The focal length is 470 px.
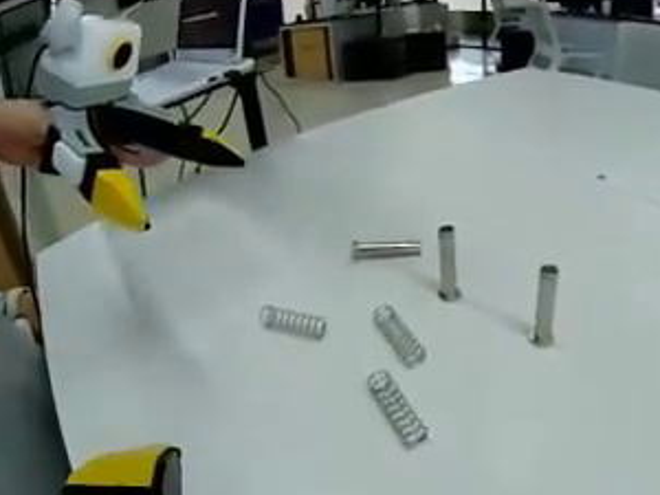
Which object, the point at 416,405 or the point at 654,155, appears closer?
the point at 416,405

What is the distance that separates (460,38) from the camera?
5163 millimetres

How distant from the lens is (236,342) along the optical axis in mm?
342

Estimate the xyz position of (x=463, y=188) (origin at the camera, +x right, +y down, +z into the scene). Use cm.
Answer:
(14.8, -6.8, 50.5)

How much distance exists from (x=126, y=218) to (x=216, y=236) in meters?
0.244

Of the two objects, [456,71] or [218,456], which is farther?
[456,71]

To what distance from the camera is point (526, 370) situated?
0.865 feet

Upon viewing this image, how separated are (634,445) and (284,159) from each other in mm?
594

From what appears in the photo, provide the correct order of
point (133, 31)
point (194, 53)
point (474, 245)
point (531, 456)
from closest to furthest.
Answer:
point (531, 456) < point (133, 31) < point (474, 245) < point (194, 53)

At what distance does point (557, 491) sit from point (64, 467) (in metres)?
0.328

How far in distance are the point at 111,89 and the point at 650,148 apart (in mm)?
662

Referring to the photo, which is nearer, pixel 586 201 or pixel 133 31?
pixel 133 31

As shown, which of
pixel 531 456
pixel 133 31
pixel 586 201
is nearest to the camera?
pixel 531 456

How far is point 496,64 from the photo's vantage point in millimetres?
4406

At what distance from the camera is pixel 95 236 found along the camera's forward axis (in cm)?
57.6

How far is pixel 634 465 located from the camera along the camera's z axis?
18.5 cm

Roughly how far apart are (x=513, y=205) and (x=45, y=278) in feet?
1.818

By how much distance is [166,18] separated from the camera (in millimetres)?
5216

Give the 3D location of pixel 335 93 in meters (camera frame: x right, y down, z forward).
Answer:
(0.010, -1.499, 4.406)

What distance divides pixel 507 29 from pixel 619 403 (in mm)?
5085

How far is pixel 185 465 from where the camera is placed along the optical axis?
9.85 inches

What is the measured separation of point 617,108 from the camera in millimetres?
718

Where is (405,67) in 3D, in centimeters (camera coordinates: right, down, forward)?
(74.9, -194.9, 472.0)
